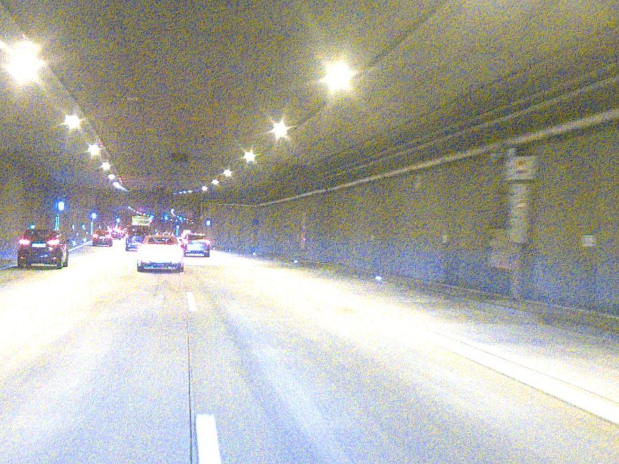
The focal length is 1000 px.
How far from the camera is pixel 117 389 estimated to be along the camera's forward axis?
966 cm

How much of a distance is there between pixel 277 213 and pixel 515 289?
46349 mm

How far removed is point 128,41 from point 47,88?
24.9ft

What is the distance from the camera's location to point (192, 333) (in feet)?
49.9

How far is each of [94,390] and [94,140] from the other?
3329 centimetres

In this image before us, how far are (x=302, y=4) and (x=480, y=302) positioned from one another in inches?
363

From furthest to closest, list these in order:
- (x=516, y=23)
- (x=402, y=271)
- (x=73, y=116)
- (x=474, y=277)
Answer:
(x=402, y=271) > (x=73, y=116) > (x=474, y=277) > (x=516, y=23)

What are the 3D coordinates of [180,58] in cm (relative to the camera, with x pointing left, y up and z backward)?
(275, 353, -2128)

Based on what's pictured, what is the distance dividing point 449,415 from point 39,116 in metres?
27.5

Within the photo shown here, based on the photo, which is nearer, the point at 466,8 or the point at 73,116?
the point at 466,8

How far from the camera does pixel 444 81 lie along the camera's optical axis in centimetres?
2312

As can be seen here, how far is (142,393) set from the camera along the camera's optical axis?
9418mm

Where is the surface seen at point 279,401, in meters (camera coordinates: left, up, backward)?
(0.28, -1.48, -9.18)

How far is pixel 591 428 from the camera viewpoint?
26.7 feet

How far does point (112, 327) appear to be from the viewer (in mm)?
16153

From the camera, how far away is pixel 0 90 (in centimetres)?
2724

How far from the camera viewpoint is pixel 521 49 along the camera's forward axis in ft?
62.1

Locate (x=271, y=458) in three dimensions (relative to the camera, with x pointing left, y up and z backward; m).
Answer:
(0.26, -1.47, -6.86)

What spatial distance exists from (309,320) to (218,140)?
22.7 m

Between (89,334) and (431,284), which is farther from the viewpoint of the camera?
(431,284)

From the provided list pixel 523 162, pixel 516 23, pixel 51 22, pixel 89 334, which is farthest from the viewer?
pixel 523 162

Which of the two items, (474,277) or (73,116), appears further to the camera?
(73,116)

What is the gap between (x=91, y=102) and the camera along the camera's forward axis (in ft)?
95.1
